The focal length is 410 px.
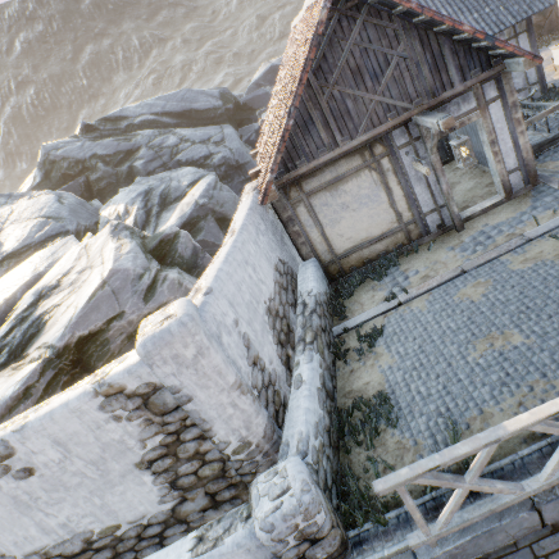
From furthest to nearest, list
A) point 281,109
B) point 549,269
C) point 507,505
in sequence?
1. point 281,109
2. point 549,269
3. point 507,505

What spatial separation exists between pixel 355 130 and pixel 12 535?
8.39 metres

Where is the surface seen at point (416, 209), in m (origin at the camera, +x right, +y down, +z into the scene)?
(3.22, -1.67, 9.30)

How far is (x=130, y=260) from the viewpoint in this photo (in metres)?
9.96

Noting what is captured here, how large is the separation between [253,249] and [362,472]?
400cm

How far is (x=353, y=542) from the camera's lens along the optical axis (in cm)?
522

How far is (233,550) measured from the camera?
4.97m

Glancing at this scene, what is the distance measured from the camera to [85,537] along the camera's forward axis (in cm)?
612

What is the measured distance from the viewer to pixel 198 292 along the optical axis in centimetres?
575

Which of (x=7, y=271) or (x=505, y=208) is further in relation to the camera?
(x=7, y=271)

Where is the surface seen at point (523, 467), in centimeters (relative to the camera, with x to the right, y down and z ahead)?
(285, 215, 484)

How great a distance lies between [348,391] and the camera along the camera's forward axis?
722 centimetres

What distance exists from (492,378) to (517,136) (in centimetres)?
586

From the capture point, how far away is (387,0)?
6653 millimetres

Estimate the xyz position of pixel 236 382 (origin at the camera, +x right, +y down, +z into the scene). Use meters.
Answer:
(-0.50, 1.23, 5.28)

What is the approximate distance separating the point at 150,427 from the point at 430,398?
3.93 metres

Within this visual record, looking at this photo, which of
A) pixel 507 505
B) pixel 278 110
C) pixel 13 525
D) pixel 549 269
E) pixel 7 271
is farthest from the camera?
pixel 7 271

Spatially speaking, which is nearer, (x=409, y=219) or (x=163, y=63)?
(x=409, y=219)

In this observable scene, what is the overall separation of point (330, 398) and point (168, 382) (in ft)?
9.62

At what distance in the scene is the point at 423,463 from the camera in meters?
4.25

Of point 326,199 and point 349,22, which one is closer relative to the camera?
point 349,22

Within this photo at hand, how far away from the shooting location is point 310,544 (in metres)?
4.87

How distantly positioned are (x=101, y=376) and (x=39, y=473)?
1.56 m
